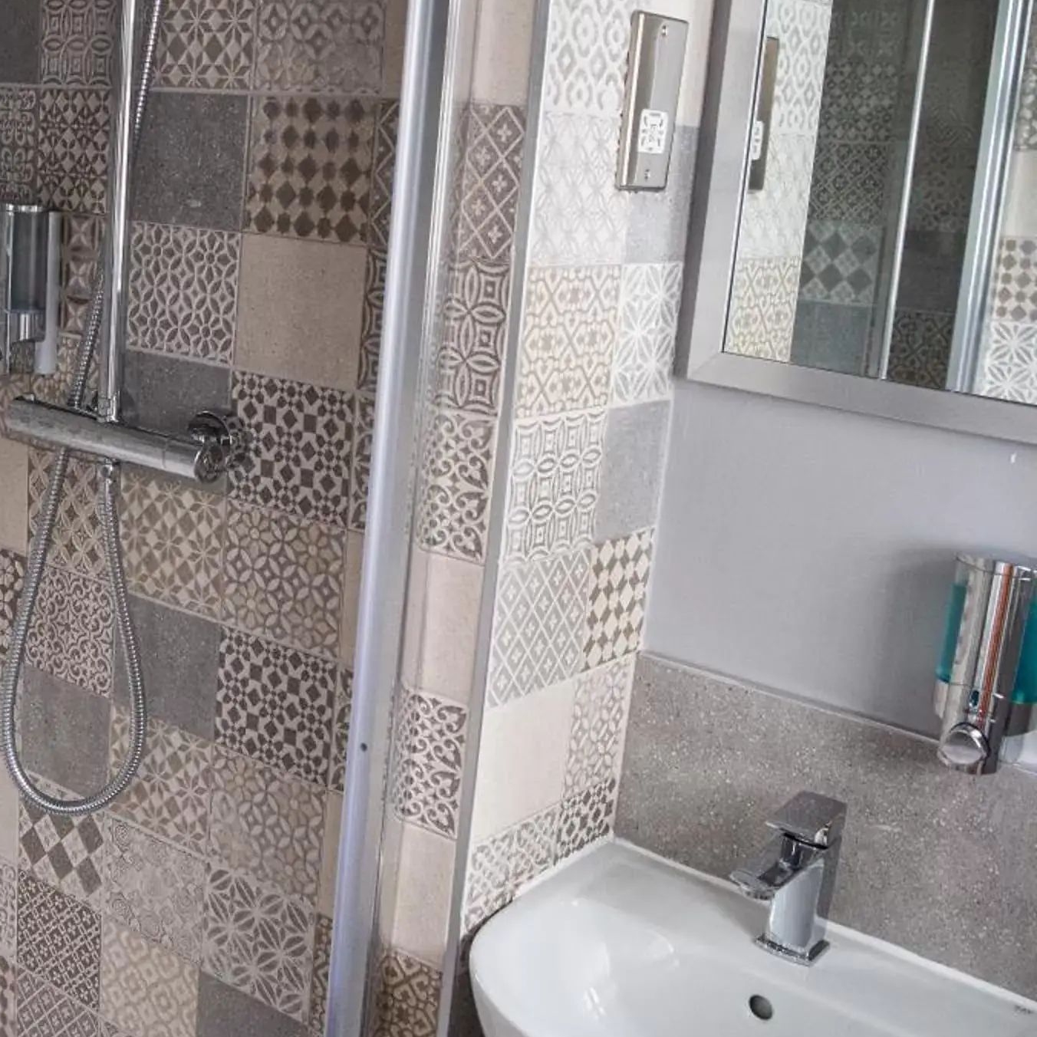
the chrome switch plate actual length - 15 cm
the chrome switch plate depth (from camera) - 175 cm
